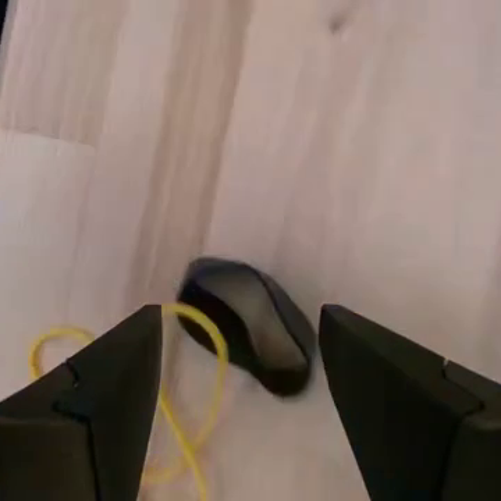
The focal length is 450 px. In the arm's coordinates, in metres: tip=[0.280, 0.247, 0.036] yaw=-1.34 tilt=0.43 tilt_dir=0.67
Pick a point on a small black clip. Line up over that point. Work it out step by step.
Small black clip: at (247, 327)
Spot straight below the gripper: (256, 314)
Offset right in the image ≈ -0.003 m
Offset up in the image ≈ -0.004 m
Image right, in the arm's axes = (cos(yaw), sin(yaw)) = (cos(-1.34), sin(-1.34)) = (0.229, -0.973)
Image up, in the arm's axes = (-sin(yaw), cos(yaw)) = (0.973, 0.229)
Move = offset right × image right + offset up × image up = -0.003 × (0.229, -0.973) + (-0.004) × (0.973, 0.229) = (-0.005, 0.002) m
Target = tip + move = (0.280, 0.247) + (-0.005, 0.002) = (0.275, 0.249) m
Length of the move = √((-0.005)² + 0.002²) = 0.005 m
Already lined up (within 0.02 m)? 0.005 < 0.02, so yes
